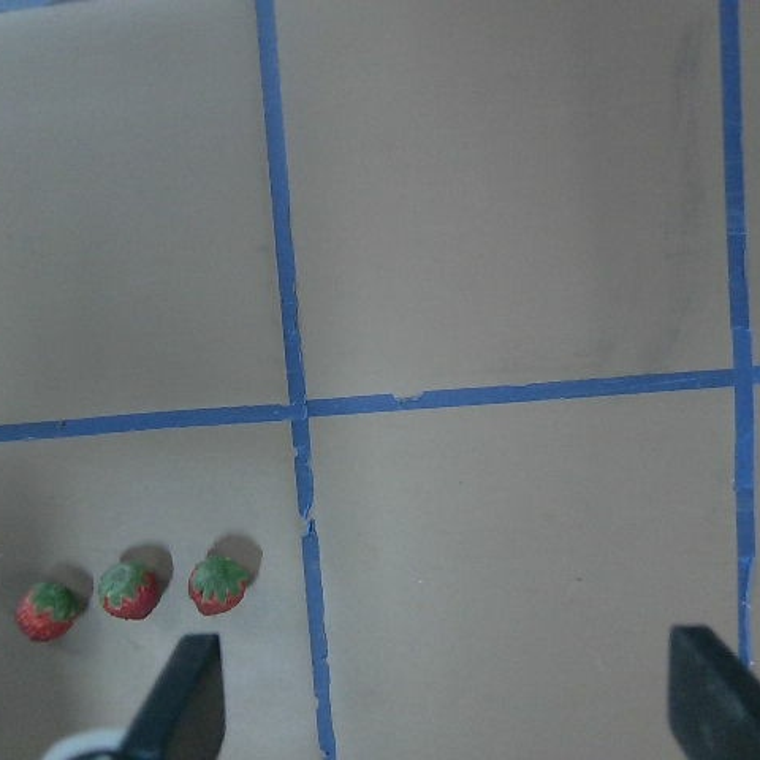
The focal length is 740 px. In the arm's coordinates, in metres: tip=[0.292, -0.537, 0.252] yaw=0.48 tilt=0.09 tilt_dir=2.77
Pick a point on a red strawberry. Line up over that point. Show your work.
Red strawberry: at (219, 578)
Spot straight below the gripper: (438, 466)
Gap right in the image ≈ -0.120 m
Gap up in the image ≈ -0.056 m
Image right, in the arm's axes = (cos(yaw), sin(yaw)) = (cos(0.48), sin(0.48)) = (0.887, 0.462)
Image up, in the arm's axes = (-sin(yaw), cos(yaw)) = (-0.462, 0.887)
Move = gap right × image right + gap up × image up = -0.120 × (0.887, 0.462) + (-0.056) × (-0.462, 0.887) = (-0.081, -0.105) m
Target = tip + move = (0.292, -0.537) + (-0.081, -0.105) = (0.211, -0.642) m
Length of the move = √((-0.081)² + (-0.105)²) = 0.133 m
Lined up before moving (within 0.02 m)? 0.133 ≥ 0.02, so no
